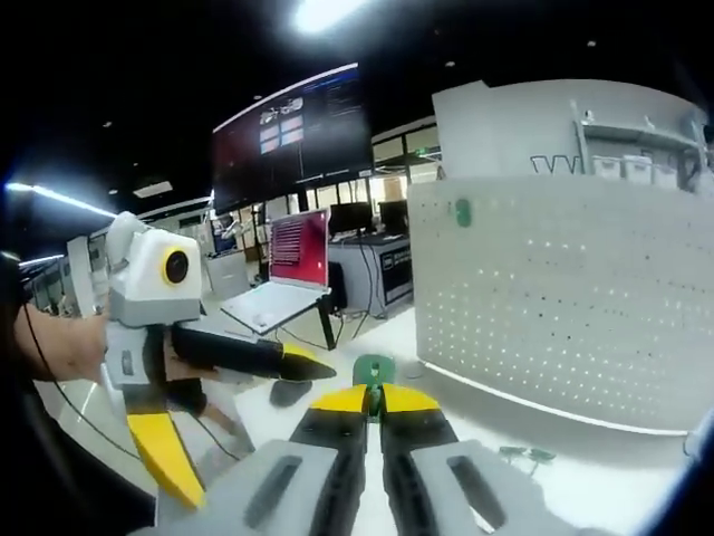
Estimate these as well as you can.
**Camera distance of pixel (322,94) in meters? No need to be exact.**
About 0.50 m

**Camera distance of pixel (316,114) in meters? No need to be exact.**
About 0.52 m

**Camera distance of pixel (556,265) in meters? No need to be exact.**
About 0.24 m

**Camera distance of pixel (275,95) in meters? No need to be exact.**
About 0.53 m

**Camera distance of pixel (309,364) in meters? No need to be exact.**
About 0.18 m

**Camera distance of pixel (534,444) in meters? No need to be exact.**
About 0.22 m

**In this image, is pixel (382,283) over 1 m away from the camera? Yes or no?**
Yes

